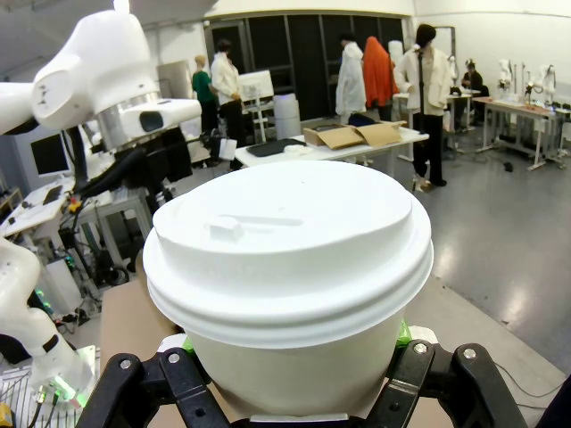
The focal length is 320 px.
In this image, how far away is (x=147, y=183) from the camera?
1.213ft

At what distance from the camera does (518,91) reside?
160.20 inches

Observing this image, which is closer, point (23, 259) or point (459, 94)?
point (23, 259)

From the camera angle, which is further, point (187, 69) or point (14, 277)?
point (187, 69)

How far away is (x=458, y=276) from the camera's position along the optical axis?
79.55 inches

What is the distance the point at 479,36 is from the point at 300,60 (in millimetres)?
3836

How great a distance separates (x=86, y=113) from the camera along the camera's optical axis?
312mm

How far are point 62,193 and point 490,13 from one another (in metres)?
7.332

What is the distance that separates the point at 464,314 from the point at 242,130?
3547 mm

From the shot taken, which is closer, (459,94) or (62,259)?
(62,259)

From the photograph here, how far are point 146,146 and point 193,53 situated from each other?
6194 millimetres

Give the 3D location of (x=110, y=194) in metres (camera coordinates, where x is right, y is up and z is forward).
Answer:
(-1.226, 0.184, 2.048)

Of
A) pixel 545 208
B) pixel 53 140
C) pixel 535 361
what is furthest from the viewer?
pixel 545 208

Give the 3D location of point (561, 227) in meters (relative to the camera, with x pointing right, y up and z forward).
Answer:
(2.566, -0.062, 2.240)

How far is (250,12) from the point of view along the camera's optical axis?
5428 mm

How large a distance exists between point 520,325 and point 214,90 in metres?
4.134

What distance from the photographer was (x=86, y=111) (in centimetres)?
31.1

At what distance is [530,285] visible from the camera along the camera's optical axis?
175.6 centimetres

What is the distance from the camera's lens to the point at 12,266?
550 mm

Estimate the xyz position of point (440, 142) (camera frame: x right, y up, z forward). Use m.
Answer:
(1.587, 0.810, 3.024)

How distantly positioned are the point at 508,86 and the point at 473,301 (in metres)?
3.898

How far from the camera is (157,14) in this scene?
4486mm

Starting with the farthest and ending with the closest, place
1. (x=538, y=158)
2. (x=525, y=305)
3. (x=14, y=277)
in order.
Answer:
(x=538, y=158) > (x=525, y=305) > (x=14, y=277)
